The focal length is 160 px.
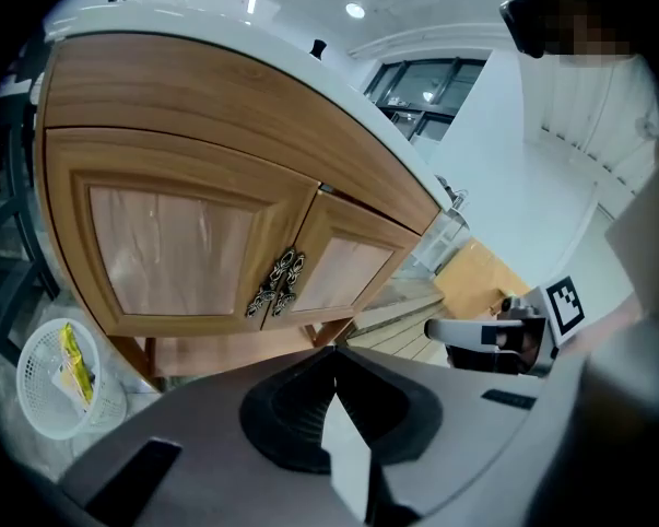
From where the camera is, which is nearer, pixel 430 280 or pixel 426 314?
pixel 426 314

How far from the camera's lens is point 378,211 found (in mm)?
235

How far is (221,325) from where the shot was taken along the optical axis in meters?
0.23

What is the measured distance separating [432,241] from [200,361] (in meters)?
2.23

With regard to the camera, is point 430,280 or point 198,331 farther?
point 430,280

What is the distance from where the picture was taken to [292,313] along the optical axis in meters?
0.32

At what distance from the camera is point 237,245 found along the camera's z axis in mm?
167

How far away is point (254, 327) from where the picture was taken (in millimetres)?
274

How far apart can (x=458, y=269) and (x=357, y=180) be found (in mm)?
2320

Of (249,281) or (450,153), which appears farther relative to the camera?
(450,153)

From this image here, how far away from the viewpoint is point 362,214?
0.22 meters

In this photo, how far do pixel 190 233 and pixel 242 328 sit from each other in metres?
0.19

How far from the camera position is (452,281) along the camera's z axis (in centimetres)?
184.9

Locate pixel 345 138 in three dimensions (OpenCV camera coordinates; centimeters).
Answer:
(1.6, -12.6, 14.3)

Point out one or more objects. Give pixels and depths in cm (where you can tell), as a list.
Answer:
- white sink counter [339, 75]
- cabinet door [176, 250]: 13.5 cm
- ornate metal handles [273, 280]: 21.8 cm

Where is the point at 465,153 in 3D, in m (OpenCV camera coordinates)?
(2.032, -1.670, 1.805)

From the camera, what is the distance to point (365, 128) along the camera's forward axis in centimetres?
14.4

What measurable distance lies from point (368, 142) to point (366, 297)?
34.5cm
